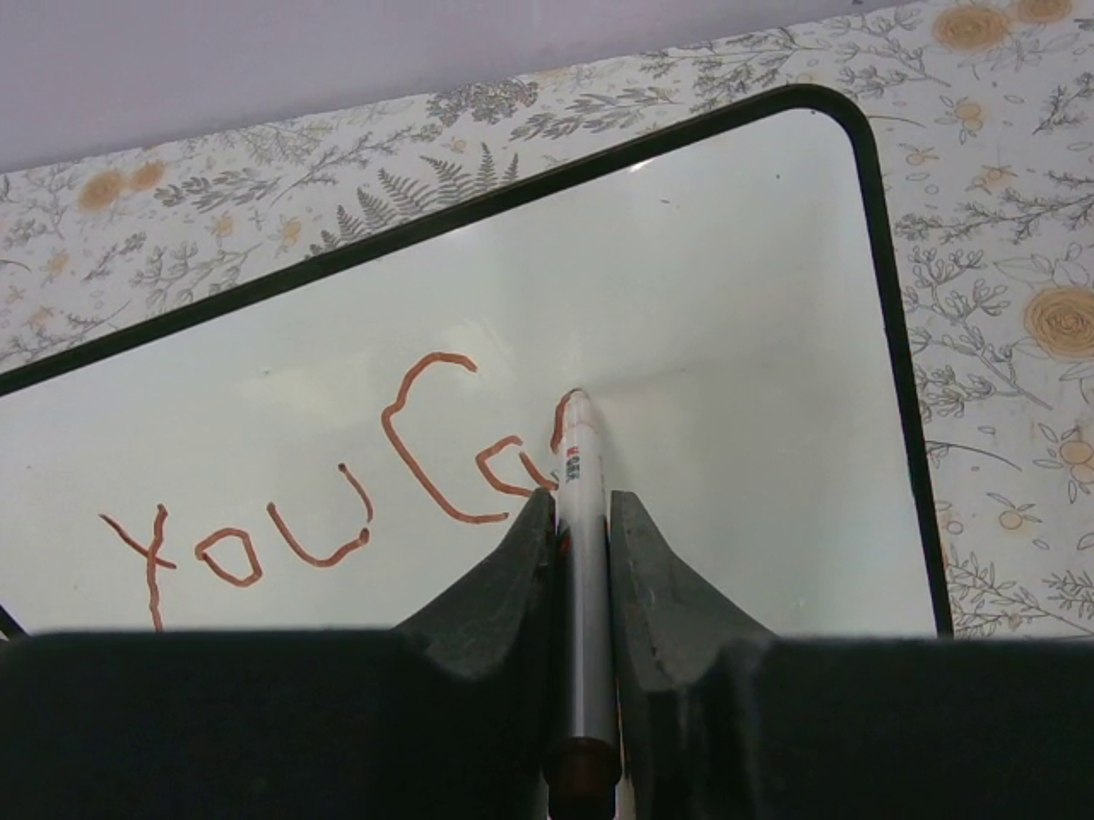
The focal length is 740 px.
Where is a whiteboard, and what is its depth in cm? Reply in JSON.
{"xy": [662, 281], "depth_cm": 19.5}
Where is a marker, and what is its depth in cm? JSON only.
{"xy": [582, 755], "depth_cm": 8.3}
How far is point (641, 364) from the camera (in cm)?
20.6
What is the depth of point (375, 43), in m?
0.496
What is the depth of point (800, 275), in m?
0.193
